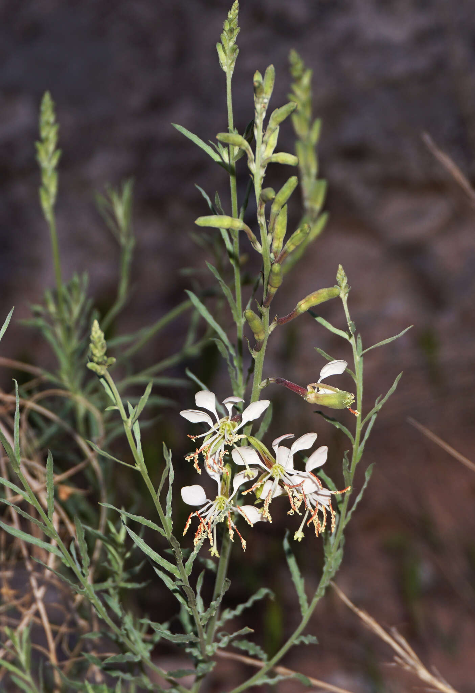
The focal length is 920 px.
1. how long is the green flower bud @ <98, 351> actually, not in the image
1.1 centimeters.
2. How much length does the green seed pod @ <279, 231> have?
1.1 centimeters.
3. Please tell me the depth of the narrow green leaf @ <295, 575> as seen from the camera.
21.3 centimeters.
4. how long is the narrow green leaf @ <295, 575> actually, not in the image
2.0 centimeters.
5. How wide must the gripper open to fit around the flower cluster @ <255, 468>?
3.9 centimeters.
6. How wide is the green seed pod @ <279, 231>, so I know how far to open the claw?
0.4 centimeters.
